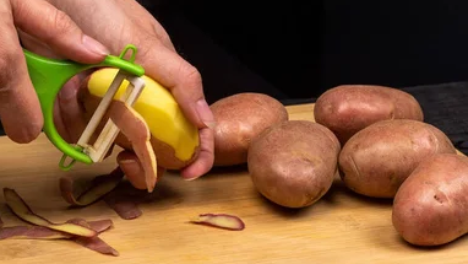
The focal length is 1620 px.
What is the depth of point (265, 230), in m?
1.195
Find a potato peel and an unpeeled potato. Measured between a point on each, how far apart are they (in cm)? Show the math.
Potato peel: pixel (39, 220), depth ~ 119.8 cm
Unpeeled potato: pixel (388, 155), depth ~ 121.6 cm
Gap across the image ~ 26.6 cm
Depth gap = 121.6 - 119.8 = 1.8 cm
Distance = sqrt(gap across the image**2 + depth gap**2) = sqrt(26.6**2 + 1.8**2) = 26.7 cm
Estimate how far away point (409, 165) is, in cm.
121.3
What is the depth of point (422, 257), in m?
1.149
